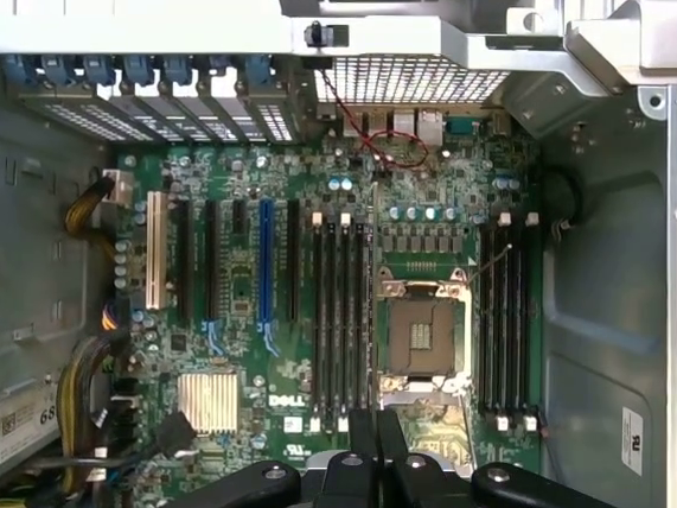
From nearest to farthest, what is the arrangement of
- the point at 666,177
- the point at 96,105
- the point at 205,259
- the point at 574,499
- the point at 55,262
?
the point at 574,499 < the point at 666,177 < the point at 96,105 < the point at 55,262 < the point at 205,259

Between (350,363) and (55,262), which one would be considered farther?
(350,363)

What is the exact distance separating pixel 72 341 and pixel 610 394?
1.107 feet

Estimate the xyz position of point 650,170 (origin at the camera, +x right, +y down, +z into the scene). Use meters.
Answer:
(0.147, -0.039, 0.217)

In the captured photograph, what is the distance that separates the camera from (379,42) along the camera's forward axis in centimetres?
20.2

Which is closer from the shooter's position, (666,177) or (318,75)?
(666,177)

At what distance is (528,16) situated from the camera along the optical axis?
0.22 meters

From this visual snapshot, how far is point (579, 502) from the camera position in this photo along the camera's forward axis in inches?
3.57

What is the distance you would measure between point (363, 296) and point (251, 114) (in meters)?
0.15

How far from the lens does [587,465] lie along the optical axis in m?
0.29

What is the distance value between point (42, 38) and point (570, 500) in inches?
9.89

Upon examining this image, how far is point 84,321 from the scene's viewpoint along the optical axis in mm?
325

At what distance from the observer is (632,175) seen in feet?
0.77

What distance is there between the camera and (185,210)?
34.4 centimetres

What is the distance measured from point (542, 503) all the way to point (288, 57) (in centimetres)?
19.1

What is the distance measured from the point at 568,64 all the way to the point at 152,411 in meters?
0.35

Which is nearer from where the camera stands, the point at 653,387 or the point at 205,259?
the point at 653,387

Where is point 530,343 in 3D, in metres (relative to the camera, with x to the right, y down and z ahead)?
(0.144, 0.067, 0.351)

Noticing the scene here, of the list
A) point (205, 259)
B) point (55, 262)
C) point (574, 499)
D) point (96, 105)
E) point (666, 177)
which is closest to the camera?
point (574, 499)

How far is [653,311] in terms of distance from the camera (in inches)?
8.59

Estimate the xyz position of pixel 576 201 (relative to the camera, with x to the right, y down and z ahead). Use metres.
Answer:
(0.155, -0.034, 0.302)

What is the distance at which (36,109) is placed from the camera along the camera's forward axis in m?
0.26

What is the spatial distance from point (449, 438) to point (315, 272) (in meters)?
0.16
